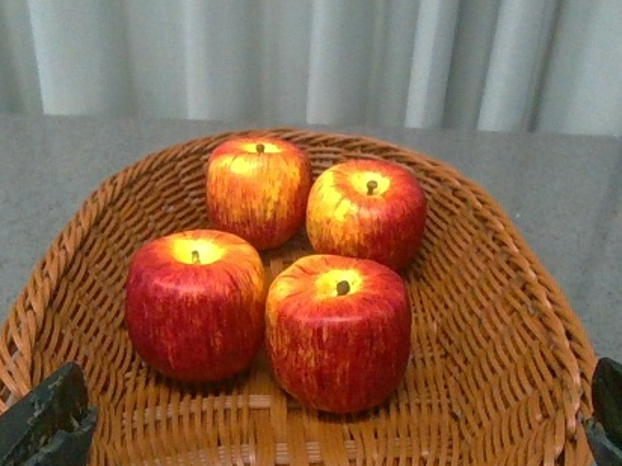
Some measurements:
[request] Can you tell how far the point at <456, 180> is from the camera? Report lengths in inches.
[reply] 15.1 in
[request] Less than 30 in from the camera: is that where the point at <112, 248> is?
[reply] yep
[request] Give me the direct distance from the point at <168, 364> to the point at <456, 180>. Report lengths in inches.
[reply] 8.5 in
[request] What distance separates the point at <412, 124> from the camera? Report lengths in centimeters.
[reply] 67.9 cm
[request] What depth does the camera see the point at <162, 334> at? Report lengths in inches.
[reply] 10.1 in
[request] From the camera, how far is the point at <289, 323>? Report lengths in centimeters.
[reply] 25.4 cm
